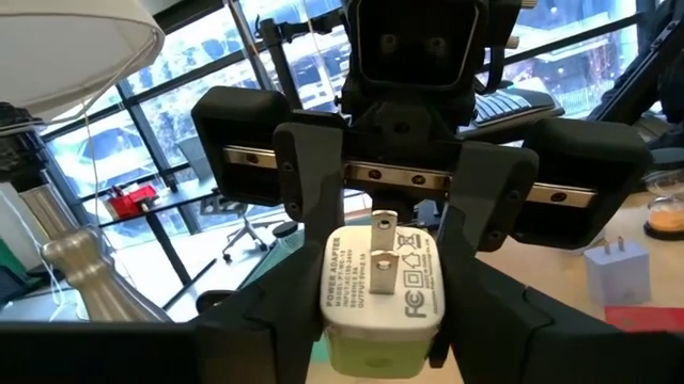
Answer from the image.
[request] Using camera axes x right, y up, z forward, what displacement in cm would take the gripper's fingertips to the small power adapter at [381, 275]?
[reply] (-0.1, -0.1, -2.1)
